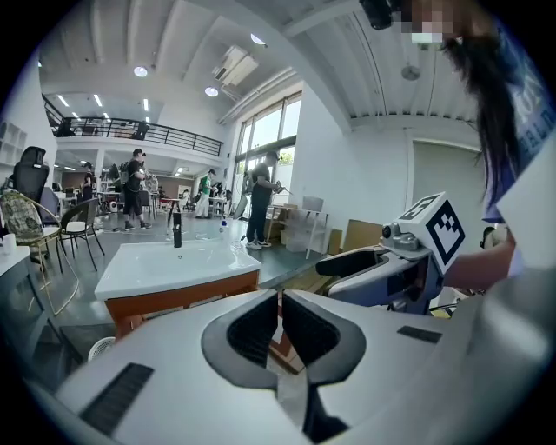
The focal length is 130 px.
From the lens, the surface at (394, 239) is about 5.4 inches away.
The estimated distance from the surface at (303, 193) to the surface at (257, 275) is 95.2 inches.
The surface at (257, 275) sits 22.4 inches from the camera.
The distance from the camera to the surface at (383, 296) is 3.7 inches.
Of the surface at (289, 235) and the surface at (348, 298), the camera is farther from the surface at (289, 235).
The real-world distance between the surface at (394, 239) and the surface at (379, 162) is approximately 95.6 inches.
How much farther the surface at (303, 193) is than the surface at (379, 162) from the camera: 38.9 inches.
